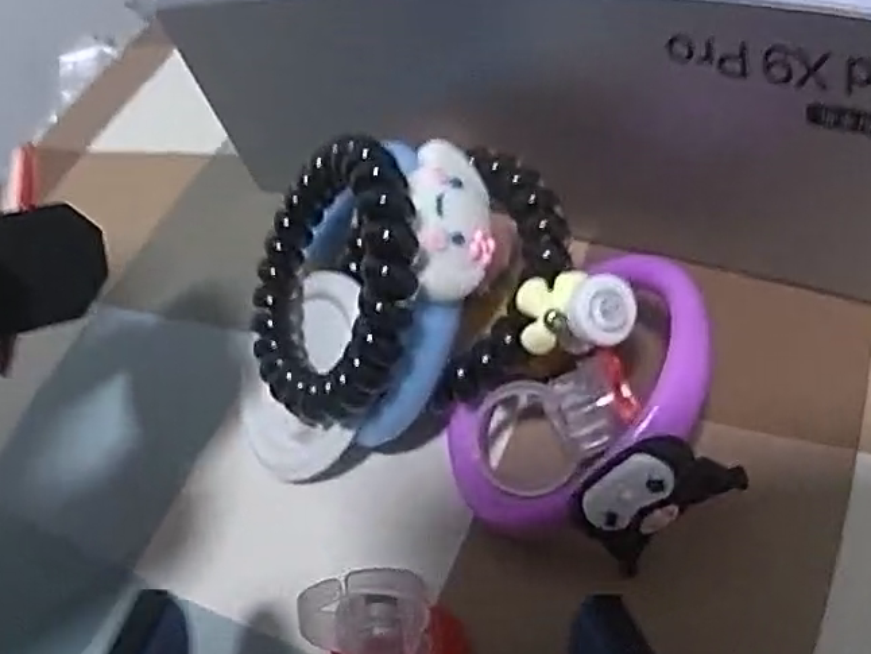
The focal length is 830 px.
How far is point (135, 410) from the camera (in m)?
0.193
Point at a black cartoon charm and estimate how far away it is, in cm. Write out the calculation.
Position in the image: (657, 476)
Endpoints: (596, 537), (701, 456)
Span in the image = √((701 - 596)² + (537 - 456)²) = 133 px
Physical span ≈ 2.0 cm
Distance from the camera = focal length · physical span / span in the image = 830 · 2.0 / 133 = 12.5 cm
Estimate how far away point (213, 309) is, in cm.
20.5
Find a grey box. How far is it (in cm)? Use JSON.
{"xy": [739, 38], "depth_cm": 11.4}
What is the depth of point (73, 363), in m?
0.212
